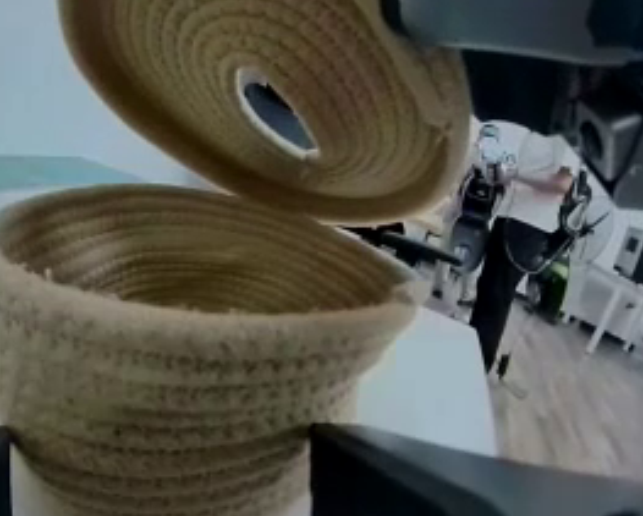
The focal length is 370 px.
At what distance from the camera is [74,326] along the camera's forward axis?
59 mm

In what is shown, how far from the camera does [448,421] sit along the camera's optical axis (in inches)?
9.92

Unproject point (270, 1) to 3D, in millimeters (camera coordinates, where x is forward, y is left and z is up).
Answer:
(114, 12, 89)

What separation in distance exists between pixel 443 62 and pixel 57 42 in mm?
537

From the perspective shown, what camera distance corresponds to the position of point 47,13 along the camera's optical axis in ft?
1.13

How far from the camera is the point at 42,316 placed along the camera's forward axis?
0.191ft

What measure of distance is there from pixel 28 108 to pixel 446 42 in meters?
0.53

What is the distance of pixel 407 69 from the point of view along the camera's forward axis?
0.12m

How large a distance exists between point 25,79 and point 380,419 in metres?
0.56

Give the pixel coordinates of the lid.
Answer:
[223,20]

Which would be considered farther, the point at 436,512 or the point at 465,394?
the point at 465,394

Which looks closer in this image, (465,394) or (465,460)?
(465,460)

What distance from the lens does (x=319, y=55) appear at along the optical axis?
0.13m

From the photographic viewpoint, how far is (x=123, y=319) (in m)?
0.06

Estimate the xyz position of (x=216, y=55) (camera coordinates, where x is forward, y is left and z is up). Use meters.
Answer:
(0.140, 0.039, 0.087)

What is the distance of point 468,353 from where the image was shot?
14.72 inches

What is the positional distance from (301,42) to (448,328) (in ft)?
1.18
